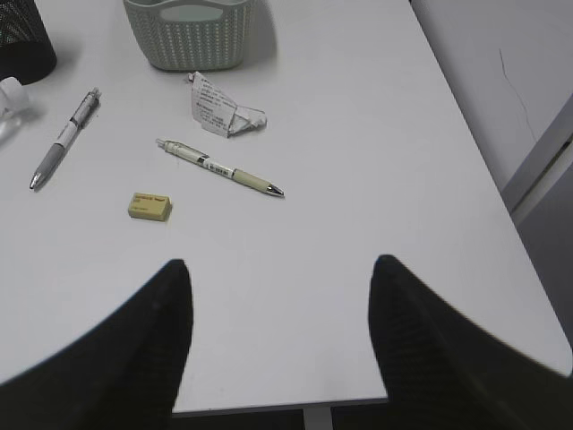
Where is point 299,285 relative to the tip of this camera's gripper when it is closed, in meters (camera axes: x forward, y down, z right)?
(0.248, 0.048, 0.011)

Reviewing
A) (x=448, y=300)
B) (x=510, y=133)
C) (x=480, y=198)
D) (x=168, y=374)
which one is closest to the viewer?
(x=168, y=374)

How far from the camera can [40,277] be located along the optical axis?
0.36 m

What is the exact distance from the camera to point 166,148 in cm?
45.0

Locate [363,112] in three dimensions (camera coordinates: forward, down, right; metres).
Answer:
(0.509, -0.100, 0.087)

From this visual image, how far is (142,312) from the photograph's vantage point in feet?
0.29

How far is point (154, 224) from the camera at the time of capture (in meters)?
0.40

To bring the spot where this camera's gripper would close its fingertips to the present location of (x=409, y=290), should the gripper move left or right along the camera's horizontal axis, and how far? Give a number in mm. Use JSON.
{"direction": "right", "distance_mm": 28}

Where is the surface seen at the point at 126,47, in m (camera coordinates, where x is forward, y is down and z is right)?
(0.555, -0.189, -0.202)

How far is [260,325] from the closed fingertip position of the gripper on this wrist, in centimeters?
23.8

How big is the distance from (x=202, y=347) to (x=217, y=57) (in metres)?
0.33

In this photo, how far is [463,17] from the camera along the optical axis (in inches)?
22.43

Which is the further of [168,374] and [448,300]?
[448,300]

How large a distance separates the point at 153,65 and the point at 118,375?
524 millimetres

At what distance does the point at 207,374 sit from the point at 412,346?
0.27 meters

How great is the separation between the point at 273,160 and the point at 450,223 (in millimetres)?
185

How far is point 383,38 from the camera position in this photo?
603 millimetres

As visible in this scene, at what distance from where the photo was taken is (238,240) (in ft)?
1.29

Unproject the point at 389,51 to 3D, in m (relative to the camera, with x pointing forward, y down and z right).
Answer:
(0.585, -0.195, 0.134)

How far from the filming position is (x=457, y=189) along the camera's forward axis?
0.45 meters

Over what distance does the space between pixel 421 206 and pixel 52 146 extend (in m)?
0.37

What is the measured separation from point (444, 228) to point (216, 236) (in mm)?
213

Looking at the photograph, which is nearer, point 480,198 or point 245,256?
point 245,256

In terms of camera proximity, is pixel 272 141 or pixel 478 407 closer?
pixel 478 407

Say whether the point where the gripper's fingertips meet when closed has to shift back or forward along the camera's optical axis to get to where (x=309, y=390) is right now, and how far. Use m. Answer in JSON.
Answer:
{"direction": "forward", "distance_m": 0.198}

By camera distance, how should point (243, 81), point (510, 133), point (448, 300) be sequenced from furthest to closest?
point (243, 81)
point (510, 133)
point (448, 300)

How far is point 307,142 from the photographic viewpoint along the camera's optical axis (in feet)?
1.55
